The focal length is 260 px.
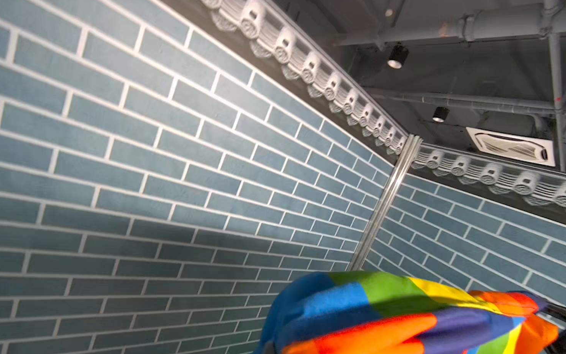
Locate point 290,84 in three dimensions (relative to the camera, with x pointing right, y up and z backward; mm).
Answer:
(16, 194, -603)

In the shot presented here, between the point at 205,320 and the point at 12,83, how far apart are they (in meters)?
0.585

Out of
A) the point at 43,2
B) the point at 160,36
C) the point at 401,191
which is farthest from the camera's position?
the point at 401,191

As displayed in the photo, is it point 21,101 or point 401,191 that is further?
point 401,191

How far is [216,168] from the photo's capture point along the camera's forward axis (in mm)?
557

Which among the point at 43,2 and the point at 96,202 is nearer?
the point at 43,2

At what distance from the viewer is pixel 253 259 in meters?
0.691

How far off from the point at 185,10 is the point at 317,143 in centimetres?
40.4

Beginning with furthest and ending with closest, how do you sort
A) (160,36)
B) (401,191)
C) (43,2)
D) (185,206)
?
(401,191) → (185,206) → (160,36) → (43,2)

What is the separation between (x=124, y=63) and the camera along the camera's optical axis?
422 millimetres

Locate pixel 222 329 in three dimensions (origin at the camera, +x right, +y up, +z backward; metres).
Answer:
(-0.174, -0.407, -0.699)

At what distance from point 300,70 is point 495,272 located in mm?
810

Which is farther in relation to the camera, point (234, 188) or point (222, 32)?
point (234, 188)

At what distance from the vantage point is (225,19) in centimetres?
46.6

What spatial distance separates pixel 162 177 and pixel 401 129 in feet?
2.471

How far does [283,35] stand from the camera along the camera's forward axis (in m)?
0.501

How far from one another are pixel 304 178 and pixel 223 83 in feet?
1.047

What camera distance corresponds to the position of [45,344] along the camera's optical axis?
0.452 meters

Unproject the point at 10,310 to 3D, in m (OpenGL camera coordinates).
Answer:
(-0.460, -0.209, -0.413)

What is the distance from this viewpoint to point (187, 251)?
22.40 inches

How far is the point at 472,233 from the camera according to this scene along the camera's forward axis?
32.77 inches

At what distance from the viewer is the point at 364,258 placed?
0.988 meters

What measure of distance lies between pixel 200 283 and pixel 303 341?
582 millimetres
